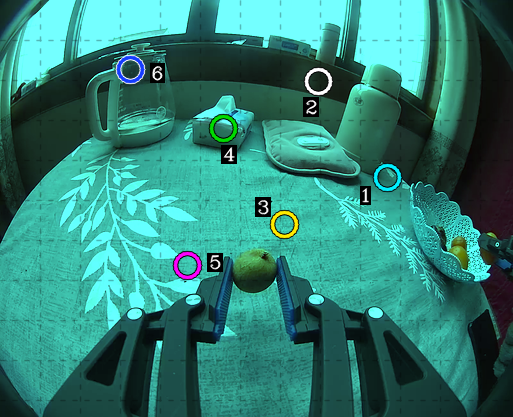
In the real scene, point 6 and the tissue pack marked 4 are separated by 0.221 metres, point to point.
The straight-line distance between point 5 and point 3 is 0.114 metres.
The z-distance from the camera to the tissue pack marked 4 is 0.319 metres.
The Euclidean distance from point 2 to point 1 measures 0.347 metres.
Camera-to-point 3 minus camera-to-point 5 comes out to 0.058 metres.
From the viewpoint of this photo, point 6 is 0.233 metres away.
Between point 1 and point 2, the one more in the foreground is point 1.
